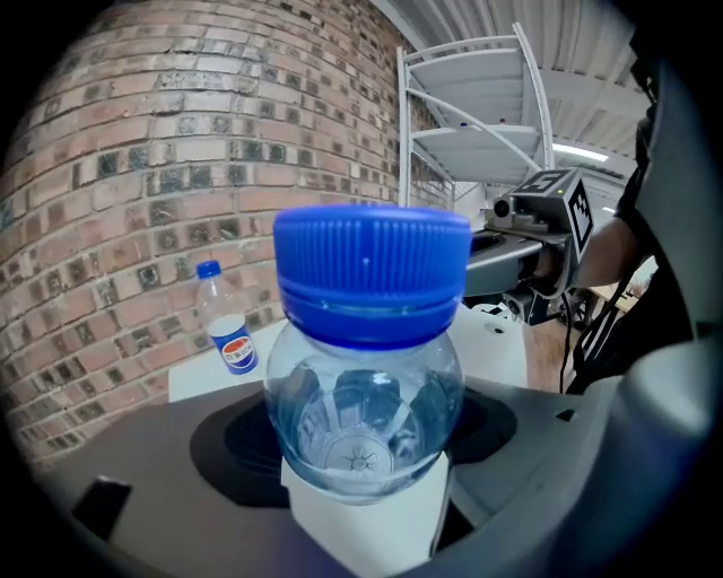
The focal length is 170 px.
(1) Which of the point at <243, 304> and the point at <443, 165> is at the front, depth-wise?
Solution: The point at <243, 304>.
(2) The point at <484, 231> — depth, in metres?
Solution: 0.162 metres.
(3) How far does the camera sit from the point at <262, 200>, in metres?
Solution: 0.359 metres.
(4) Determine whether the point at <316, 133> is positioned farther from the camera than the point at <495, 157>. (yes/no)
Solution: No.
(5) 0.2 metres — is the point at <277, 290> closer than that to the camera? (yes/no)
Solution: No.
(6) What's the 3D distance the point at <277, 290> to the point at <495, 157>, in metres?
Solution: 1.173 metres.
